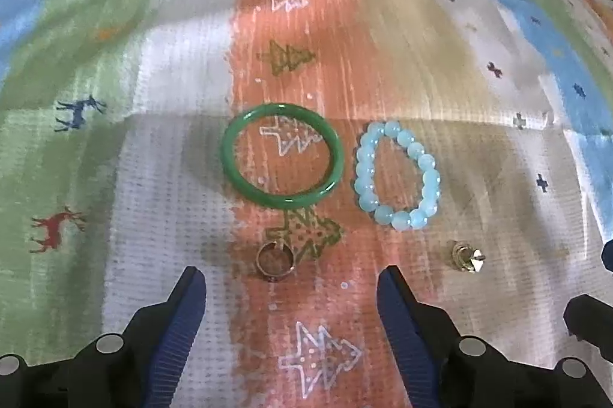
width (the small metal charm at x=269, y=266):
2.2 cm
